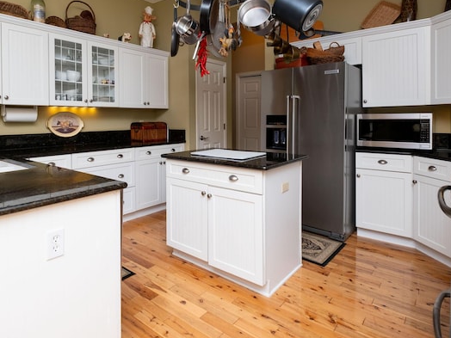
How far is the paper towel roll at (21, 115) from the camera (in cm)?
324.8
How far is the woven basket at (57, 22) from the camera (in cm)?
342.2
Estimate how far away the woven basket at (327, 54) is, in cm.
318.6
